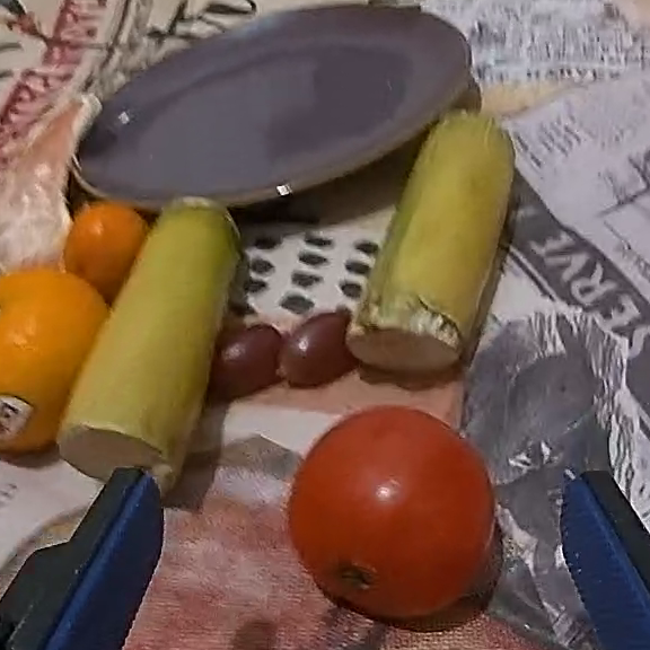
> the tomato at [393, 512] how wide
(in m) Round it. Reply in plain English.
Somewhere near 0.05 metres.
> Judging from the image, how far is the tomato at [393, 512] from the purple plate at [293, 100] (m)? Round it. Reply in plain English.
roughly 0.24 metres
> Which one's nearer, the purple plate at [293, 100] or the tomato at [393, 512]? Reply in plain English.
Pretty sure it's the tomato.
